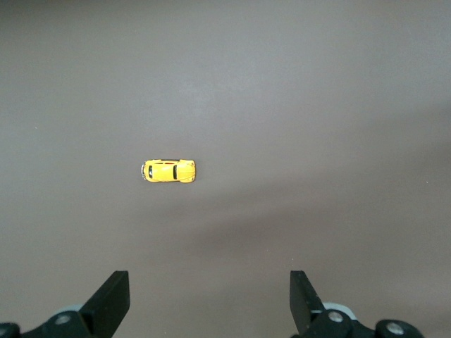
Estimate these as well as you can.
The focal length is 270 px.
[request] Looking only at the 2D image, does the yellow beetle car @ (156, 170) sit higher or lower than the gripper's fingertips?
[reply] In the 2D image, the yellow beetle car @ (156, 170) appears higher than the gripper's fingertips.
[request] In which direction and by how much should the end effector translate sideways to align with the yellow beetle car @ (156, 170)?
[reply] Approximately 134 millimetres to the left.
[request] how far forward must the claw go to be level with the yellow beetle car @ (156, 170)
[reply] Something like 389 millimetres.
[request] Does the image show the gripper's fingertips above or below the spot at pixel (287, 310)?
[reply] In the image, the gripper's fingertips are above the spot at pixel (287, 310).
